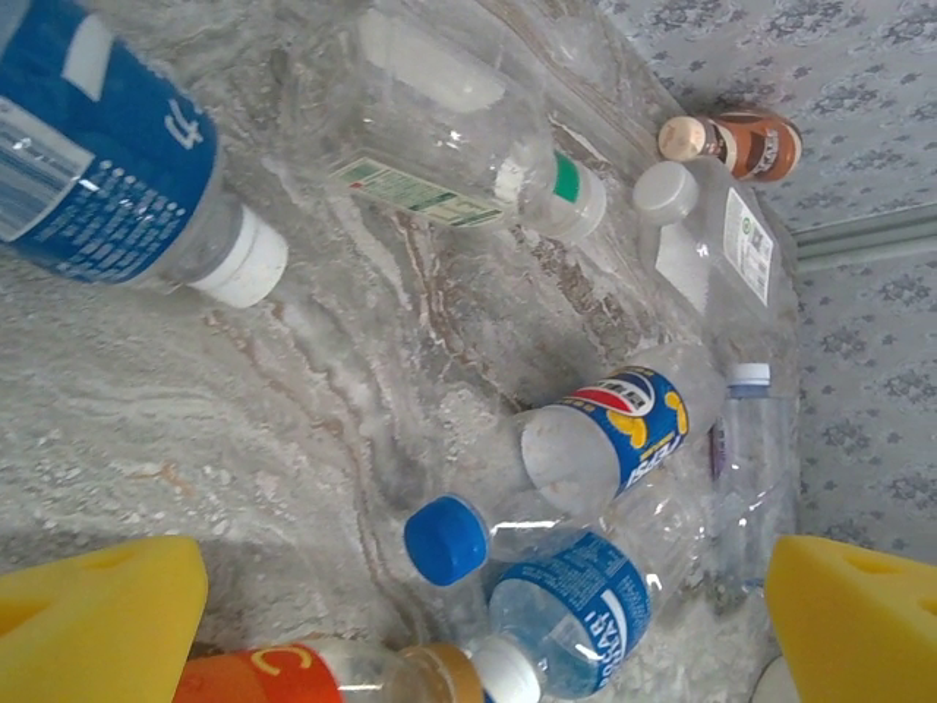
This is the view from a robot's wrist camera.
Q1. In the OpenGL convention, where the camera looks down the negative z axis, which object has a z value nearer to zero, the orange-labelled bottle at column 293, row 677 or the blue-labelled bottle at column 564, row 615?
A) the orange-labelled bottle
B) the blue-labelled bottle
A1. A

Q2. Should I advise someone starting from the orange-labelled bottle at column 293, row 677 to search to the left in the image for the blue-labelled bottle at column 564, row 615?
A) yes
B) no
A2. B

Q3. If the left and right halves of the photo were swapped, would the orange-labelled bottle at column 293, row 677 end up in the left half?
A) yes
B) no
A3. B

